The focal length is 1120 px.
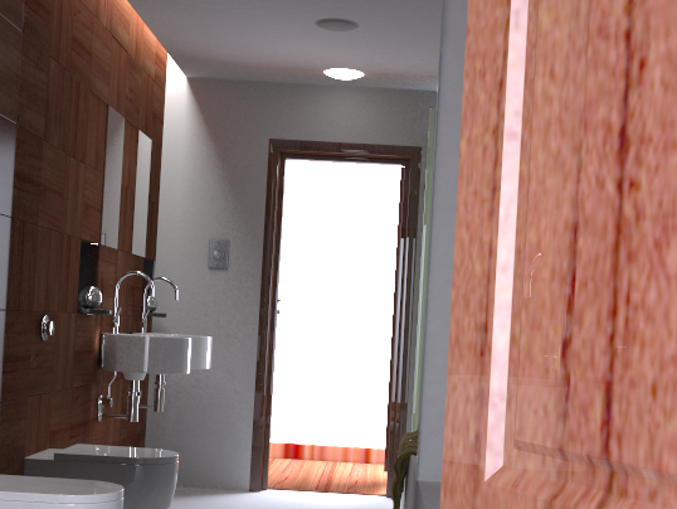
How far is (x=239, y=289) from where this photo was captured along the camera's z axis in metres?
3.82

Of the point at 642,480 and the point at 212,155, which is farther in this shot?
the point at 212,155

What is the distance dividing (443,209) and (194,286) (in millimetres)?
893

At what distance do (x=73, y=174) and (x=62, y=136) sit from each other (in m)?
0.14

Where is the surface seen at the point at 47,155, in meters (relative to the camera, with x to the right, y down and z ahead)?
(-1.00, -0.34, 3.88)

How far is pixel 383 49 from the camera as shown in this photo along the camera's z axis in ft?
12.7

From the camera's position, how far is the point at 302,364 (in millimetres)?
3797

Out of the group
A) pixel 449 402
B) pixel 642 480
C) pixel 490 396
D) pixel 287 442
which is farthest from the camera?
pixel 287 442

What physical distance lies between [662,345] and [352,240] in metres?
3.00

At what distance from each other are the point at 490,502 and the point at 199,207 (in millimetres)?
2919

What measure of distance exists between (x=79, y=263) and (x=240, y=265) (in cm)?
55

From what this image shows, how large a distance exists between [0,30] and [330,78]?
1087 millimetres

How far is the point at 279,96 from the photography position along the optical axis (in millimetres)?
3860

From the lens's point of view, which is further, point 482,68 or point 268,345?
point 268,345

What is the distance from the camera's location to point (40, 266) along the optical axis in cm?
385

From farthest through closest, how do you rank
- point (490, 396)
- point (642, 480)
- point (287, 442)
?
1. point (287, 442)
2. point (490, 396)
3. point (642, 480)

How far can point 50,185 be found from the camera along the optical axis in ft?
12.7

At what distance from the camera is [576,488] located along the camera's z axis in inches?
35.9

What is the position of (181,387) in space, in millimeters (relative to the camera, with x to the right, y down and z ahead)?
(-535, 454, 3807)

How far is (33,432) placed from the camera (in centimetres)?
382

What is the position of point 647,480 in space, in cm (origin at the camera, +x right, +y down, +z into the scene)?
(23, 17, 83)

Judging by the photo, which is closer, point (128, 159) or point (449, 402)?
point (449, 402)

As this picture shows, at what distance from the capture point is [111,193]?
3860mm
